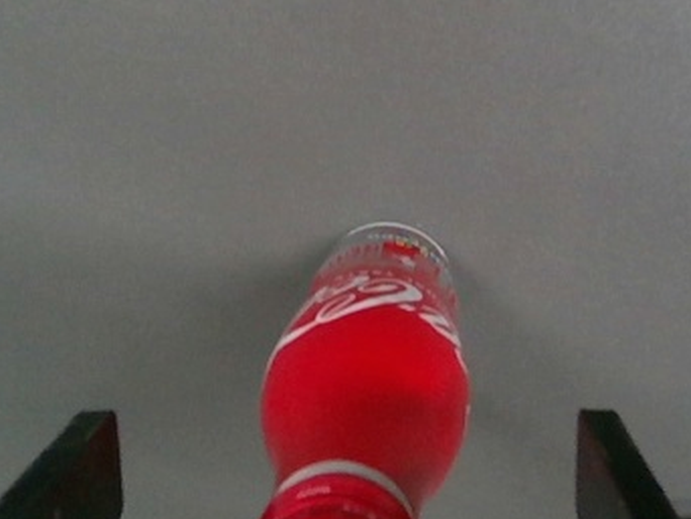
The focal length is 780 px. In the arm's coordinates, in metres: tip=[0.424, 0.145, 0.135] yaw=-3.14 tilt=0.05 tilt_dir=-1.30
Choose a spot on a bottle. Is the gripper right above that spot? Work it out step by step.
Bottle: at (364, 384)
Going straight down, the gripper lands at: (349, 379)
Gap right in the picture ≈ 0.003 m
Gap up in the picture ≈ -0.002 m
Picture right, in the arm's axes = (cos(yaw), sin(yaw)) = (cos(-3.14), sin(-3.14)) = (-1.000, -0.002)
Picture up, in the arm's axes = (-sin(yaw), cos(yaw)) = (0.002, -1.000)
Move = gap right × picture right + gap up × picture up = 0.003 × (-1.000, -0.002) + (-0.002) × (0.002, -1.000) = (-0.003, 0.002) m
Goal = tip + move = (0.424, 0.145) + (-0.003, 0.002) = (0.421, 0.147) m
Length of the move = √((-0.003)² + 0.002²) = 0.004 m
Lined up (within 0.02 m)? 0.004 < 0.02, so yes
